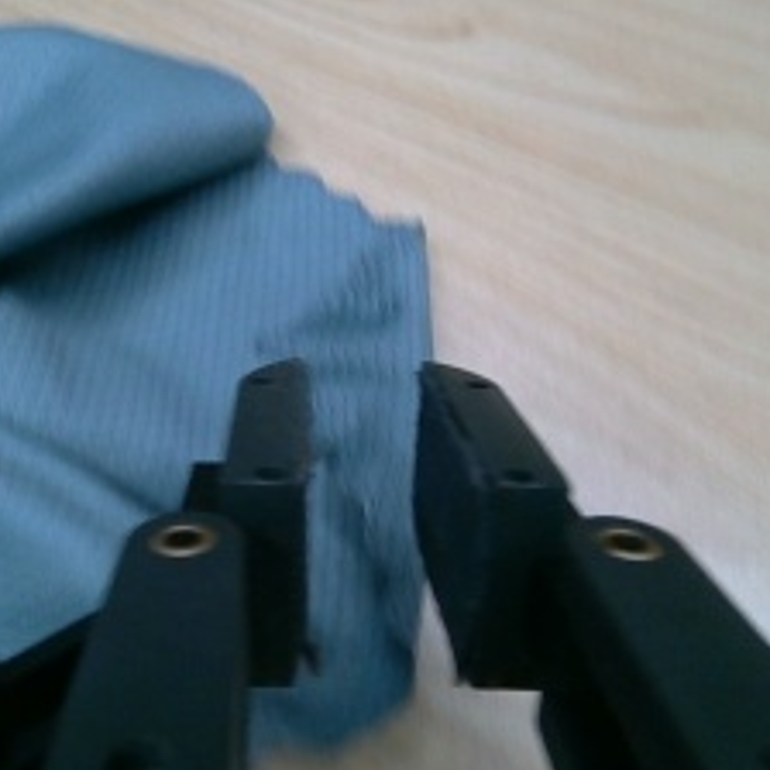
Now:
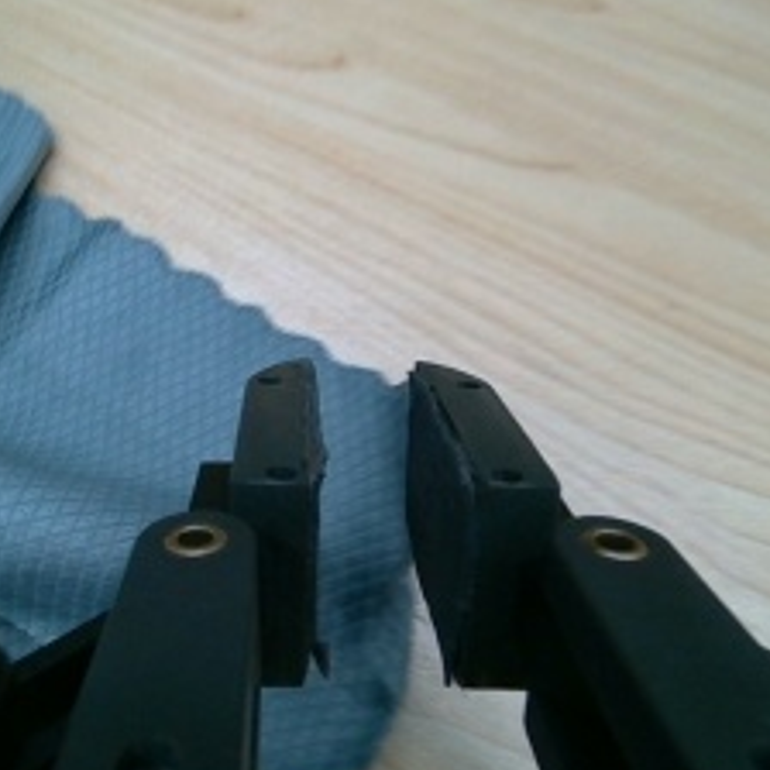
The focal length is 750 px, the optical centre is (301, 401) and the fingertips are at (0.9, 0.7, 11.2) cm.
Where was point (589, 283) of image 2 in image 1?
[722, 227]
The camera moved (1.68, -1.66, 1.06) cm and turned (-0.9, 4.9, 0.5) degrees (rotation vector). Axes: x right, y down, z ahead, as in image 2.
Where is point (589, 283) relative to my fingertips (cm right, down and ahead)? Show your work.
Same point in image 1: (722, 227)
Lens distortion: small
Without the rotation = (722, 227) rotated by (0.9, -4.9, -0.5) degrees = (641, 219)
Parallax in y = 219 - 283 = -64 px
Pixels from centre = 219 - 401 = -182 px
Depth = (focal length * move down - pixels from centre * move ahead) / parallax = (750 * (-1.66) - (-182) * 1.06) / (-64) = (-1245 - (-192.92)) / (-64) = -1052.08 / (-64) = 16.4 cm
Right of the camera = (x - centre x) * depth / focal length = (589 - 301) * 16.4 / 750 = 6.3 cm
Down from the camera = (y - centre y) * depth / focal length = (283 - 401) * 16.4 / 750 = -2.6 cm
Offset = (right, down, depth) - fingertips = (6.3, -2.6, 16.4) - (0.9, 0.7, 11.2) = (5.4, -3.3, 5.2) cm
Between the fingers? no
